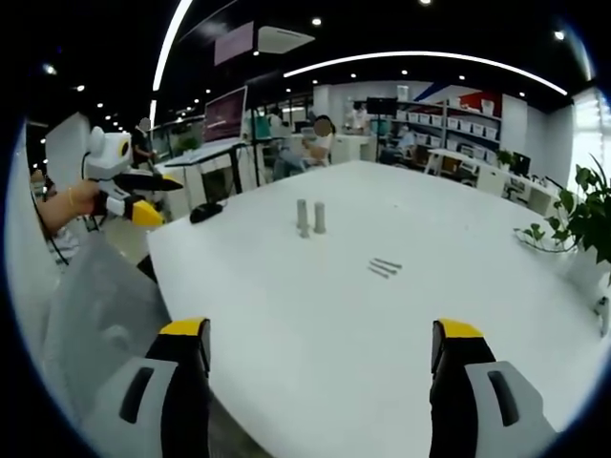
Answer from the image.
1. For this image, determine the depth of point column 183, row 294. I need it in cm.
about 27.2 centimeters
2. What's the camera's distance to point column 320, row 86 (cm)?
about 507.6 centimeters
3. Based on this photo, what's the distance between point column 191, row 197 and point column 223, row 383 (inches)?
about 78.5 inches
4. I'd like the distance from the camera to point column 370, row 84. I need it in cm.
about 455.7 centimeters
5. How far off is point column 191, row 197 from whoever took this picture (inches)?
about 67.8 inches
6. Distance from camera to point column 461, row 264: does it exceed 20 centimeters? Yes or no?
yes
